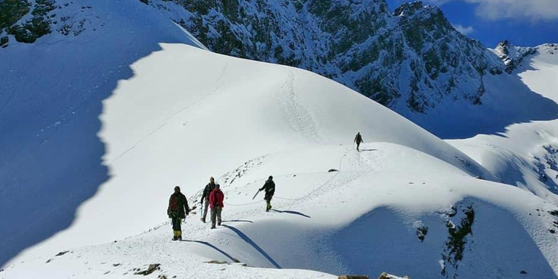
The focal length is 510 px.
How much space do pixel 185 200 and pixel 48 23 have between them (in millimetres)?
54077

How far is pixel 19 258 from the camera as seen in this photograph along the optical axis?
2760 cm

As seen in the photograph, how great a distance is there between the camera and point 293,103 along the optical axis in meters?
42.1

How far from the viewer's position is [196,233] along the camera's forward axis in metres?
17.7

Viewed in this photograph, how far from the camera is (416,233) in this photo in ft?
64.5

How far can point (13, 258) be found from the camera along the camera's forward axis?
27.9 meters

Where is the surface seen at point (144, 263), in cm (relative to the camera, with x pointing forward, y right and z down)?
(1413, -375, 344)

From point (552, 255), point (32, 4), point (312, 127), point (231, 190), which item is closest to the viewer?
point (552, 255)

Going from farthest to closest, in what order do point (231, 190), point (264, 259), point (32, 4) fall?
point (32, 4) → point (231, 190) → point (264, 259)

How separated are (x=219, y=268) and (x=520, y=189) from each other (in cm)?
1695

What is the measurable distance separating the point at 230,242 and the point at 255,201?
5162 mm

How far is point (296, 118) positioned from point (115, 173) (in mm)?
14012

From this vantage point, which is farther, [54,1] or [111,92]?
[54,1]

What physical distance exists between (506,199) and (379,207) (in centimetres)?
615

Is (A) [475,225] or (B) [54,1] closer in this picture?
(A) [475,225]

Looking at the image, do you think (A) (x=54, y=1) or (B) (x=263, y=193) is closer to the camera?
(B) (x=263, y=193)

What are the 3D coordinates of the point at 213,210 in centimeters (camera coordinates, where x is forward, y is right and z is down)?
(1784, -229, 249)

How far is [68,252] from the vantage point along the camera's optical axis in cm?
1701

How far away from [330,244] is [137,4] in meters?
62.1

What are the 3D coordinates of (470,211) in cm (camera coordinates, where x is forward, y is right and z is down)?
(2105, 793, 296)

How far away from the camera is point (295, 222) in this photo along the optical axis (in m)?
18.4

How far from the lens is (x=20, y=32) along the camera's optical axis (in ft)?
198

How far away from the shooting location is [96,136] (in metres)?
42.3
